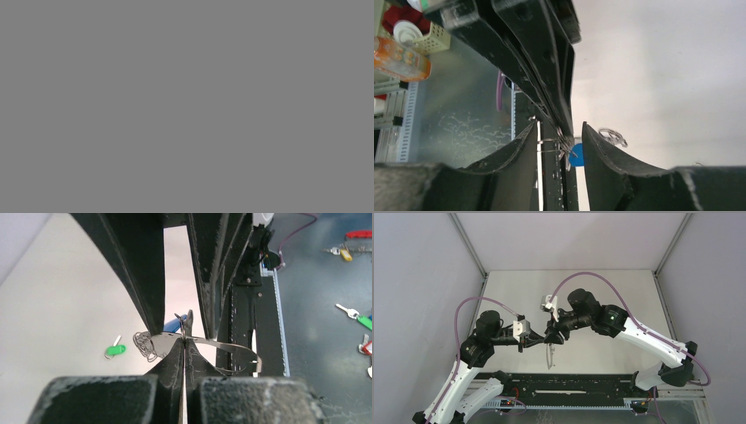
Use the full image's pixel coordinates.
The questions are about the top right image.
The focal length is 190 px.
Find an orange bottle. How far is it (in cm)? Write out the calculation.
Location: (400, 57)
Opposite edges: (392, 77), (405, 46)
Span in the image = √((405 - 392)² + (77 - 46)²) = 34 px
True span ≈ 9.9 cm
Distance = focal length × true span / span in the image = 190 × 9.9 / 34 = 55.3 cm
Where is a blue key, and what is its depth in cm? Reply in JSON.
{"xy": [576, 159], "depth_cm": 16.2}
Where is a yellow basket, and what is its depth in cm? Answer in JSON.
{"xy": [431, 37], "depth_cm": 55.5}
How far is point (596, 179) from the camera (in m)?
0.084
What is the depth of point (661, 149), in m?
0.423
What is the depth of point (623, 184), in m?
0.050
